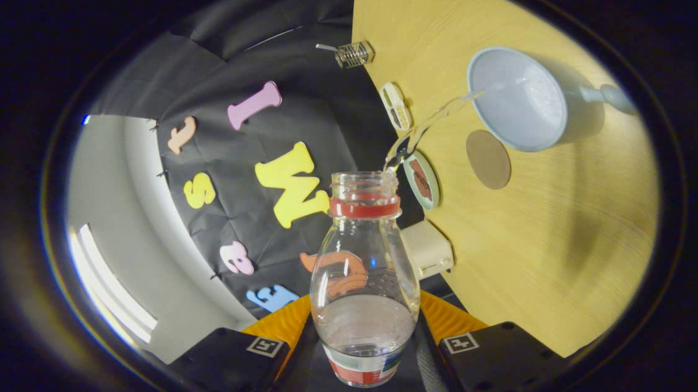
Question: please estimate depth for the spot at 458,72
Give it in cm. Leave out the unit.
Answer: 18.4

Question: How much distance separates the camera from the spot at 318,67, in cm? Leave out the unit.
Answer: 68.8

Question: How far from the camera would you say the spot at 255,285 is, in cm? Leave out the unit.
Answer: 90.4

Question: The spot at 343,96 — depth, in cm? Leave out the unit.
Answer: 71.6

